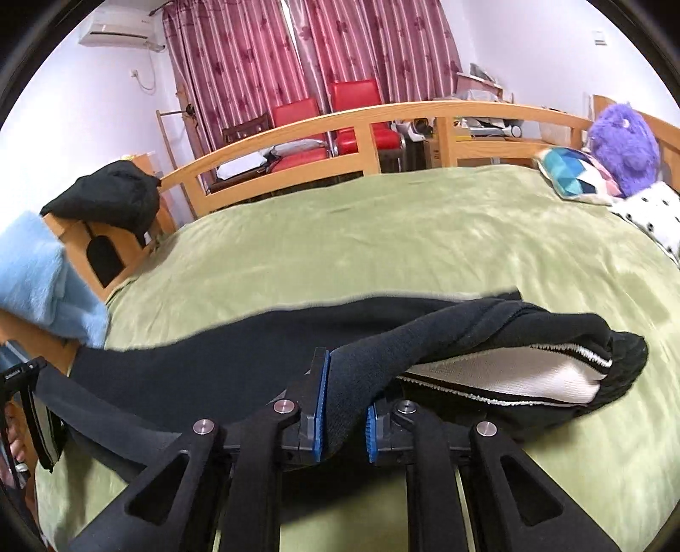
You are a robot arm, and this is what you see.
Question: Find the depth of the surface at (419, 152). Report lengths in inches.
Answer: 59.5 in.

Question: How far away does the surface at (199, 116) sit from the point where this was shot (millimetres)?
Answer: 1667 mm.

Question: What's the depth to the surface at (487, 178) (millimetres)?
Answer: 683 mm.

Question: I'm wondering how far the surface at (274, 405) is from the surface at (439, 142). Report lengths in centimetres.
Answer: 93.1 cm.

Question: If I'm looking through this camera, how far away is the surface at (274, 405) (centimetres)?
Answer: 8.1 cm.

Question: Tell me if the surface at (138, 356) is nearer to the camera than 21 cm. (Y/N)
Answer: N.

